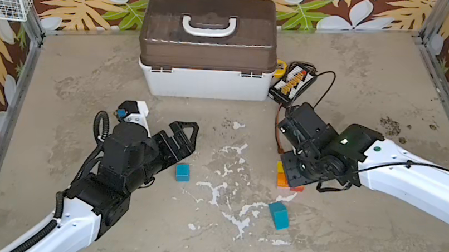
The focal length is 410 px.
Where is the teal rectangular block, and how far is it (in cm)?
(279, 214), 88.3 cm
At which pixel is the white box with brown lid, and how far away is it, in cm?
(191, 45), 90.8 cm
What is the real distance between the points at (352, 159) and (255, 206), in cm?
38.0
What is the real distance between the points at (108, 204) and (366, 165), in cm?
37.5
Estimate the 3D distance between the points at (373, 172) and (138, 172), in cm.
37.1
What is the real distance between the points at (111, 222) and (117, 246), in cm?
27.6
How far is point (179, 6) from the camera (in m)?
1.17
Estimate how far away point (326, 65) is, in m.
1.16
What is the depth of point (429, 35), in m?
1.24
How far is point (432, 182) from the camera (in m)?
0.51
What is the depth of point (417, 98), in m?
1.09
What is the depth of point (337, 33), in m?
1.25
